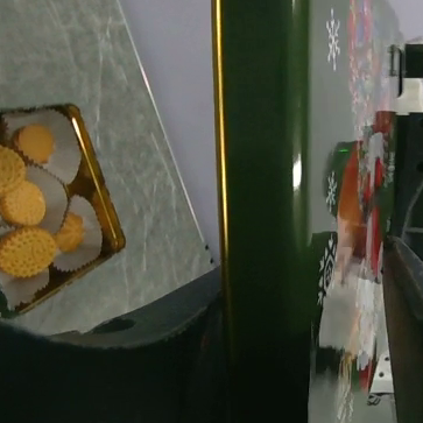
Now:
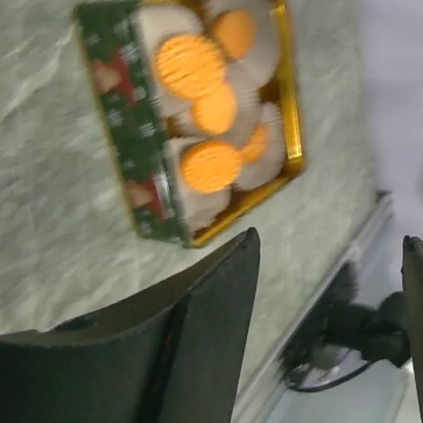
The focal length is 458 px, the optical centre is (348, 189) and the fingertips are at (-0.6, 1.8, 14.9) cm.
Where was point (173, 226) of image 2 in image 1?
out of view
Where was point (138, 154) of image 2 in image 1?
out of view
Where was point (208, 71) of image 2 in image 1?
[9, 171]
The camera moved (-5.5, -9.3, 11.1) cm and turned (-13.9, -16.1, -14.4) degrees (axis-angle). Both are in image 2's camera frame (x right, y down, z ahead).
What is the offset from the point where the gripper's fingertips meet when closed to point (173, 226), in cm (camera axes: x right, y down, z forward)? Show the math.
Same point in image 1: out of view, so can't triangulate
Depth by eye ≈ 31.5 cm
Right of the camera = (x - centre x) × depth / focal length = (173 - 348) × 31.5 / 458 = -12.0 cm
Down from the camera = (y - centre y) × depth / focal length = (226 - 189) × 31.5 / 458 = 2.5 cm
Offset = (right, down, depth) - fingertips = (-12.0, 2.5, 31.5) - (-0.6, 1.8, 14.9) = (-11.4, 0.7, 16.6) cm
Between the fingers? no
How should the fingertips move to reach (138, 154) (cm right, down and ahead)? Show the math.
Same point in image 1: out of view, so can't triangulate
Depth by eye ≈ 30.1 cm
Right of the camera = (x - centre x) × depth / focal length = (138 - 348) × 30.1 / 458 = -13.8 cm
Down from the camera = (y - centre y) × depth / focal length = (154 - 189) × 30.1 / 458 = -2.3 cm
Offset = (right, down, depth) - fingertips = (-13.8, -2.3, 30.1) - (-0.6, 1.8, 14.9) = (-13.2, -4.1, 15.2) cm
Between the fingers? no
